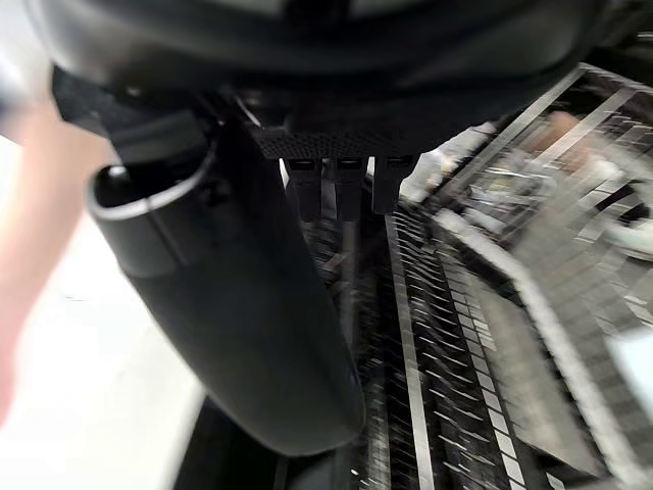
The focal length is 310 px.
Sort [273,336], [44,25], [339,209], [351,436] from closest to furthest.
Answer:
[44,25] → [273,336] → [351,436] → [339,209]

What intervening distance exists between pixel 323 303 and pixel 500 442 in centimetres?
36.2

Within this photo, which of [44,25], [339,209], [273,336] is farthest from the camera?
[339,209]

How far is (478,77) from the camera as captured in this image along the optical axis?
0.158 feet

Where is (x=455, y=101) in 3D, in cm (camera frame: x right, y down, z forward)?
(2.2, -2.6, 5.3)

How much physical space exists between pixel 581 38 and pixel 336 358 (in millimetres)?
74

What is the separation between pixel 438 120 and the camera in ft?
0.198

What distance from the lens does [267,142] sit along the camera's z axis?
0.078 m

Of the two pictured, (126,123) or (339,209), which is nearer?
(126,123)

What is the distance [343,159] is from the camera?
0.117 metres

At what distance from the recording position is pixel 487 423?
0.332 m

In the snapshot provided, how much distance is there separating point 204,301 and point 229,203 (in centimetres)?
1.8

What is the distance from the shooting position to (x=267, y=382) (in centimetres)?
6.5

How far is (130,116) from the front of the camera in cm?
4.7

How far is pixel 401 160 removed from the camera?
11.3 centimetres

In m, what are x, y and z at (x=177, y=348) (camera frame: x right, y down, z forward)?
(-0.030, 0.020, 0.061)

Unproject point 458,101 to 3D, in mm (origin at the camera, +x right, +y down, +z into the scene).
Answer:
(22, -26, 54)

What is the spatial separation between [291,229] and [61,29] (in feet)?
0.141

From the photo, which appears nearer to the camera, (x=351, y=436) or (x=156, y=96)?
(x=156, y=96)

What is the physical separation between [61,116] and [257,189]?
3.6 cm

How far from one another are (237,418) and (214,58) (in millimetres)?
71

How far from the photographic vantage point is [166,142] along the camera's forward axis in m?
0.049
